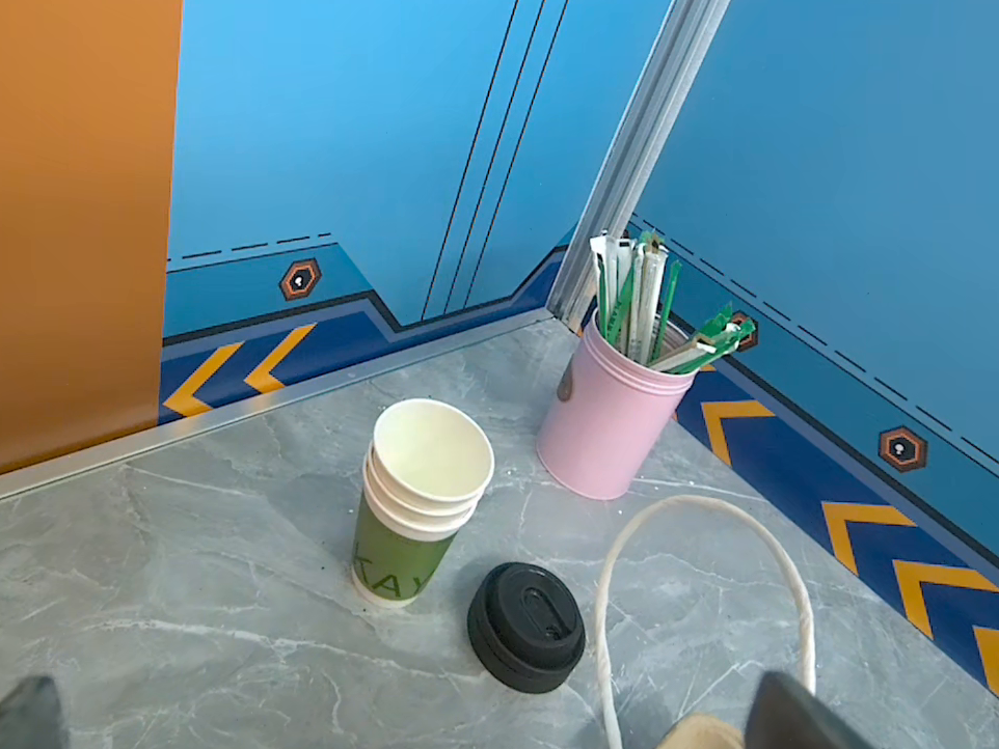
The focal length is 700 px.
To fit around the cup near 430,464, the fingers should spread 8 cm.
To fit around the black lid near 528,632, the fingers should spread 9 cm.
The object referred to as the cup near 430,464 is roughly 15 cm long.
